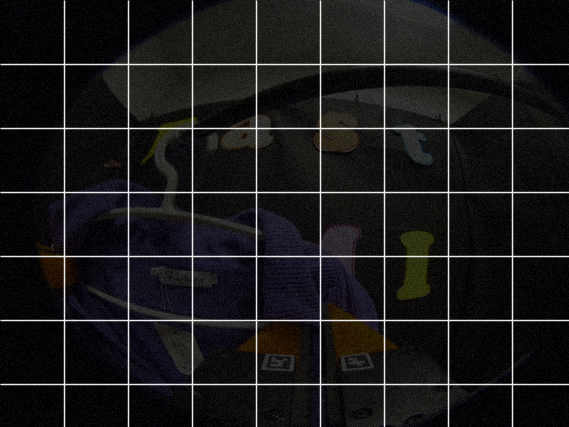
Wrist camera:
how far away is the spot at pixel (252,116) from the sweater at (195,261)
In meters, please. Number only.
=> 0.147
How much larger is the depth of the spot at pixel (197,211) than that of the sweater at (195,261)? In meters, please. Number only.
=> 0.529
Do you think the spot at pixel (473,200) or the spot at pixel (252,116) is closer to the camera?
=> spot at pixel (252,116)
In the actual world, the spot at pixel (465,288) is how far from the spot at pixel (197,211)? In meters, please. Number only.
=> 1.259
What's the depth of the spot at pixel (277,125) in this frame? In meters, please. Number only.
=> 0.768
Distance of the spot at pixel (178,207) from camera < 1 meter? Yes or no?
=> Yes.
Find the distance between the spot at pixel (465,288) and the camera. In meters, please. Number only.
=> 0.513
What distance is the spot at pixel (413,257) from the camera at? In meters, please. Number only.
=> 0.575
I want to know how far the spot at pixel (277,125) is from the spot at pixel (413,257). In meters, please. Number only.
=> 0.847
